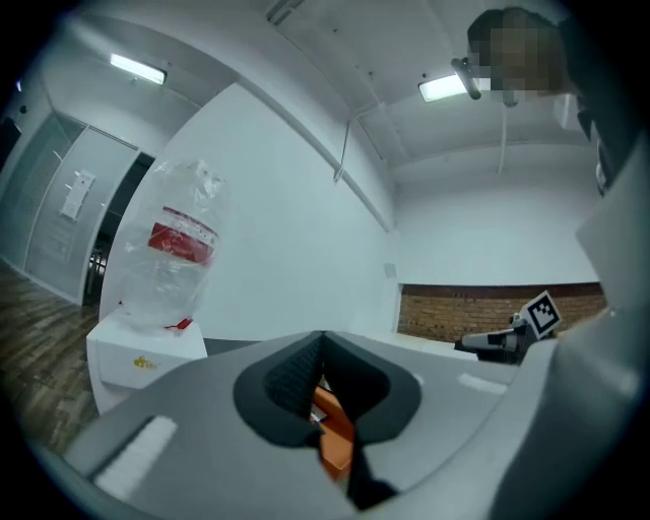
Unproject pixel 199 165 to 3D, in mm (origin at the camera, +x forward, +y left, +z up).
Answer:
(274, 289, 221)

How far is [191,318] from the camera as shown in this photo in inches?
12.87

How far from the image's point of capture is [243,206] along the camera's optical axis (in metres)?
0.633

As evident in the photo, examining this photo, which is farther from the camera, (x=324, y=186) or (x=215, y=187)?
(x=324, y=186)

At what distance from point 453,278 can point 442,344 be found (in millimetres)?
698

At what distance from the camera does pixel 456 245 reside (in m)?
1.383

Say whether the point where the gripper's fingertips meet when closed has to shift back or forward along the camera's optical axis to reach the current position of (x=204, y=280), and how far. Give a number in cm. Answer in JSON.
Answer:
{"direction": "forward", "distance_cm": 23.0}

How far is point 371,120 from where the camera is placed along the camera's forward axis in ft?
4.447

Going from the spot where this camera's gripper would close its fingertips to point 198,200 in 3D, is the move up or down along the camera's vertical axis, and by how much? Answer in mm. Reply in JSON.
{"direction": "up", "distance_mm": 183}

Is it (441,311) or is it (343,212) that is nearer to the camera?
(343,212)

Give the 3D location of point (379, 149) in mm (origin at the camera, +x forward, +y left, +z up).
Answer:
(1664, -748, 1392)

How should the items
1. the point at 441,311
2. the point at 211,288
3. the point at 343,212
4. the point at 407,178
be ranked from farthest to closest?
the point at 407,178 > the point at 441,311 > the point at 343,212 > the point at 211,288

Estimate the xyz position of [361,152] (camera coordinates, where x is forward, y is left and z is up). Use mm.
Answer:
(1378, -412, 1087)

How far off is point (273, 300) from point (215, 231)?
486 mm

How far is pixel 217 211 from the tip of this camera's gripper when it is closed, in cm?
39.5

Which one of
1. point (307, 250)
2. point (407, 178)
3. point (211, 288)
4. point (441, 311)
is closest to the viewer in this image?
point (211, 288)

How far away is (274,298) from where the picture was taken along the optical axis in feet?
2.450

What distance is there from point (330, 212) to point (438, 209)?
1.535 m

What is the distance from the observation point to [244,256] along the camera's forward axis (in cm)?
63.7

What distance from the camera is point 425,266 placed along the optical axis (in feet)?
5.166

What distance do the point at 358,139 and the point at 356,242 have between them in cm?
110.9

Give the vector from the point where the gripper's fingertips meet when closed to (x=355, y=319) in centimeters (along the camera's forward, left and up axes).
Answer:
(119.2, -30.4, -49.8)

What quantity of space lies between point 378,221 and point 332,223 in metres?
0.849

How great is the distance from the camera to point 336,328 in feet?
3.628

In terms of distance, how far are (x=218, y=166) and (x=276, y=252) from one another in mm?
488

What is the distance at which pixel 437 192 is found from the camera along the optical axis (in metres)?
1.668
